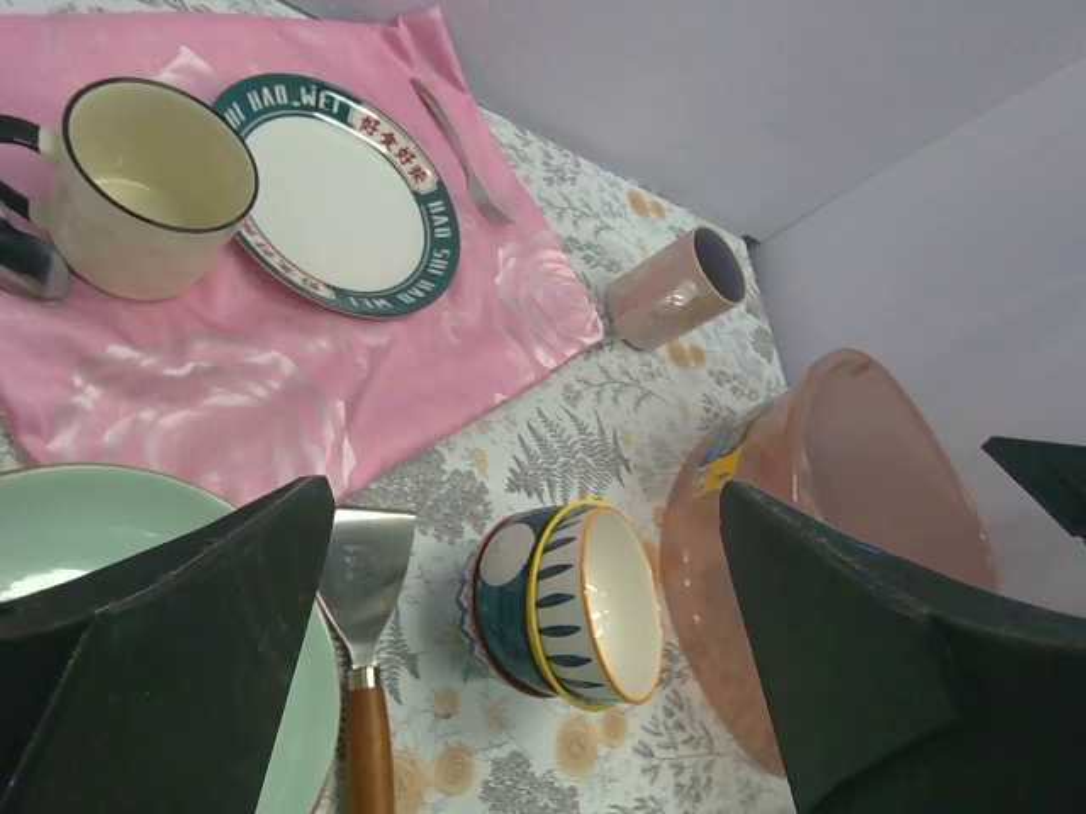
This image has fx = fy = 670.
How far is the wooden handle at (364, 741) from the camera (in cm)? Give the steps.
True size ≈ 2.2 cm
Edges: (348, 742), (389, 740)
Apparent size = sqrt((389 - 348)^2 + (742 - 740)^2) = 41 px
Depth = focal length * true size / apparent size = 670 * 2.2 / 41 = 36.0 cm
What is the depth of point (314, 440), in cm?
39.5
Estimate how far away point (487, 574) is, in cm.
39.1
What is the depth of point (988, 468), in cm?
75.5
